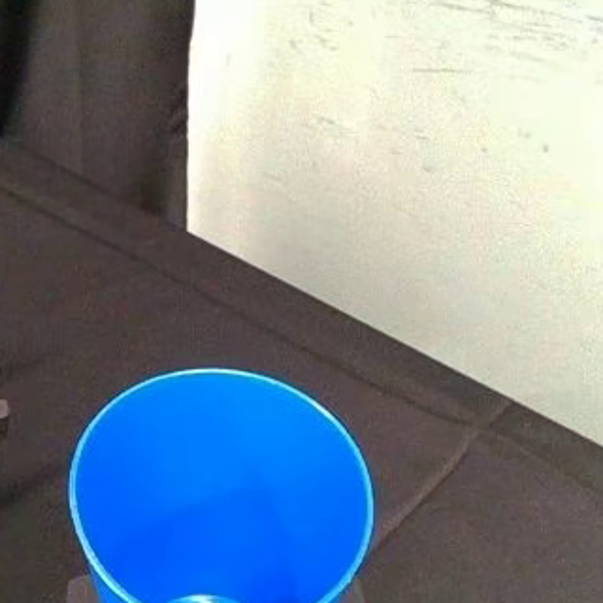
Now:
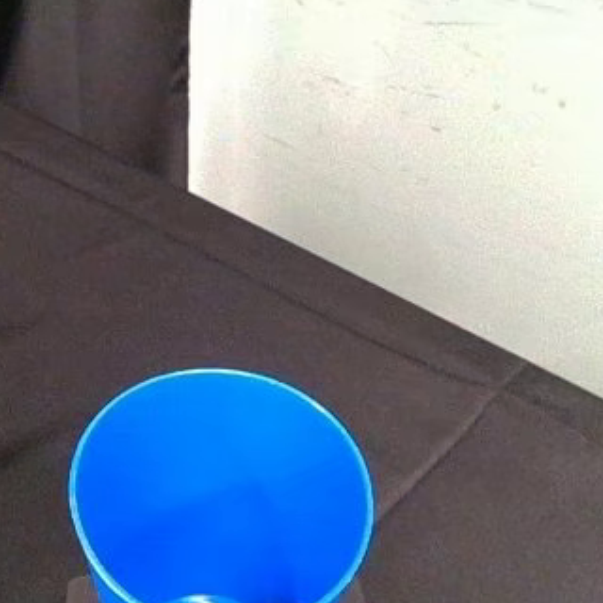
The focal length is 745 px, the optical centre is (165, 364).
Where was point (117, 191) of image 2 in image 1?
[119, 231]
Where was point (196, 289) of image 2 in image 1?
[196, 328]
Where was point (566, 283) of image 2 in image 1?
[552, 318]
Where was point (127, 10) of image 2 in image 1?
[128, 55]
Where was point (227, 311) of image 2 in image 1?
[224, 351]
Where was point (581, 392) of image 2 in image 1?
[562, 430]
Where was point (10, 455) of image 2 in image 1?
[18, 491]
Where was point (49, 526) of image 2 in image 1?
[56, 560]
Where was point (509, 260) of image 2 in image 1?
[498, 296]
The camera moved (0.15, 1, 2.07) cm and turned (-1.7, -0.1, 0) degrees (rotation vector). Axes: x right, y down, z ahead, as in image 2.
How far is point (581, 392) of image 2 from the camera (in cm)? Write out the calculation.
Same point in image 1: (562, 430)
Lens distortion: small
Without the rotation = (562, 430) rotated by (1.7, 0.1, 0) degrees = (563, 408)
Disparity in x = 563 - 581 = -18 px
Pixels from centre = 563 - 165 = 398 px
Depth = (focal length * move right - pixels from centre * move ahead) / disparity = (745 * 0.15 - 398 * 2.07) / (-18) = (111.75 - 823.86) / (-18) = -712.11 / (-18) = 39.6 cm
